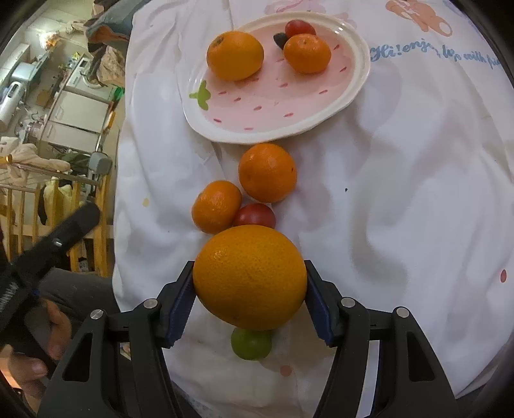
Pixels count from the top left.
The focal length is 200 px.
A time-of-flight sensor at the camera times light round trips. Which gives the longer round trip: the red tomato at (254, 213) or the large orange at (249, 272)? the red tomato
With a gradient filter shading the lower part of the frame, which of the smaller orange at (215, 208) or the large orange at (249, 272) receives heavier shading? the large orange
Pulled directly away from the camera, would the large orange at (249, 272) lead the way ahead of the smaller orange at (215, 208)? no
